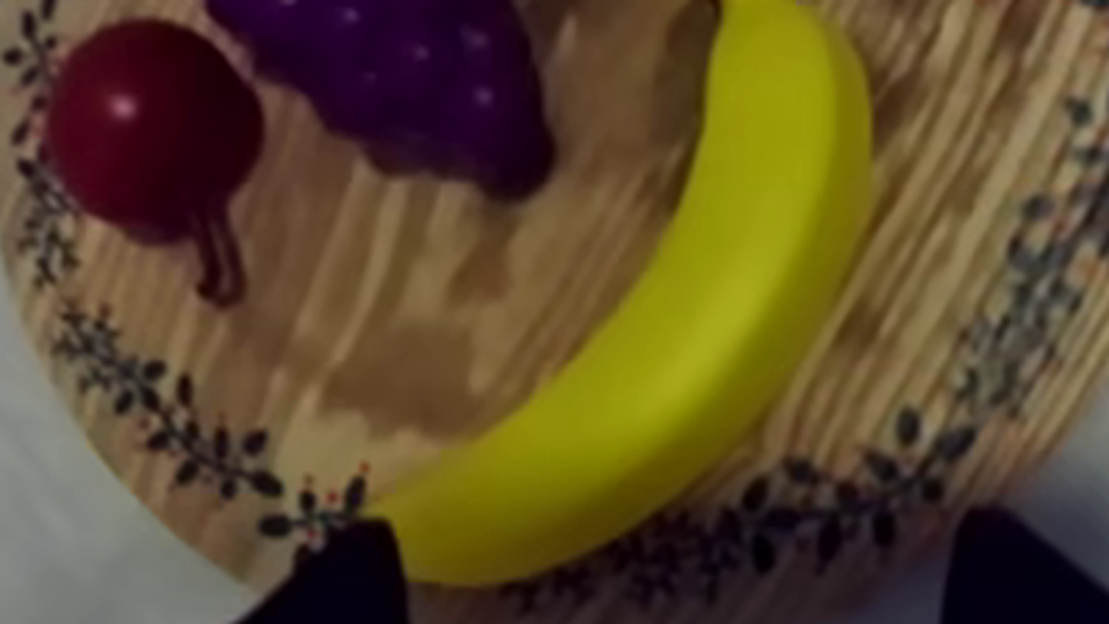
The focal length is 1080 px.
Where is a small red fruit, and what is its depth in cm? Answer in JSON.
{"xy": [148, 117], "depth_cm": 22.1}
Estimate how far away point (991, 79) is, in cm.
23.1
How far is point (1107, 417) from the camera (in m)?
0.229
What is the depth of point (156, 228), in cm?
23.9
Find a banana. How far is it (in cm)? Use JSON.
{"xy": [675, 328], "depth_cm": 20.4}
